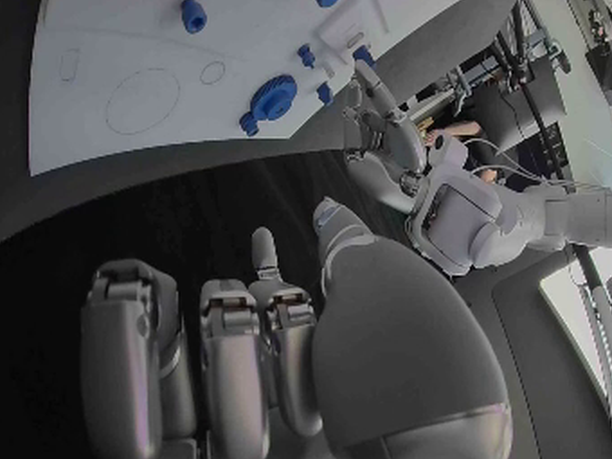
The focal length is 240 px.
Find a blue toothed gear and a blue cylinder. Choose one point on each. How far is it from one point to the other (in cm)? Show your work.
Blue toothed gear: pixel (272, 99), depth ≈ 25.3 cm
Blue cylinder: pixel (193, 18), depth ≈ 9.1 cm
Offset in the image plane ≈ 4.5 cm
Depth offset = 25.3 - 9.1 = 16.2 cm
Total distance = √(offset in the image plane² + depth offset²) = √(4.5² + 16.2²) = 16.8 cm
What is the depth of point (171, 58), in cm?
12.9
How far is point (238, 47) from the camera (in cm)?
15.6
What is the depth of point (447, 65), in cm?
56.5
